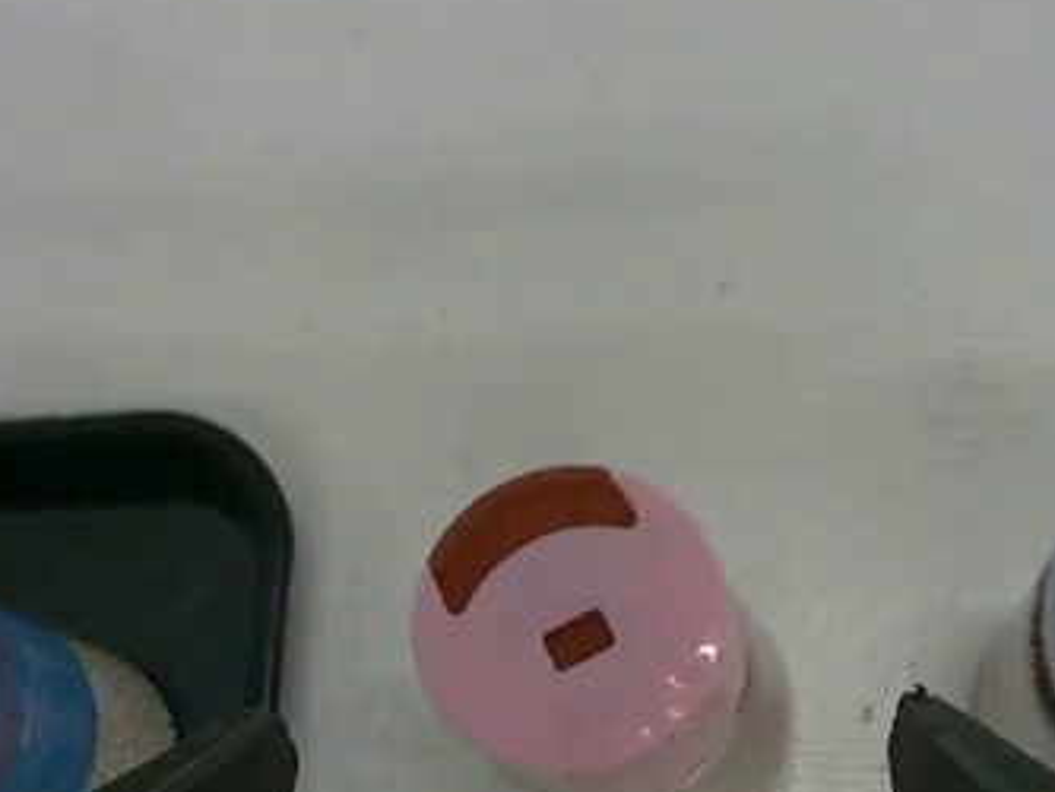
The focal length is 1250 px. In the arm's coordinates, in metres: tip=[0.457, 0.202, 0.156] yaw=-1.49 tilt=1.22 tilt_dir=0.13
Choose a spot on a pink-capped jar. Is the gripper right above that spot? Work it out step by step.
Pink-capped jar: pixel (594, 654)
Going straight down, the gripper lands at: (623, 774)
Offset right in the picture ≈ -0.004 m
Offset up in the picture ≈ 0.016 m
Picture right, in the arm's axes = (cos(yaw), sin(yaw)) = (cos(-1.49), sin(-1.49)) = (0.081, -0.997)
Picture up, in the arm's axes = (-sin(yaw), cos(yaw)) = (0.997, 0.081)
Move = offset right · picture right + offset up · picture up = -0.004 · (0.081, -0.997) + 0.016 · (0.997, 0.081) = (0.016, 0.005) m
Target = tip + move = (0.457, 0.202) + (0.016, 0.005) = (0.473, 0.207) m
Length of the move = √(0.016² + 0.005²) = 0.017 m
Lined up (within 0.02 m)? 0.017 < 0.02, so yes
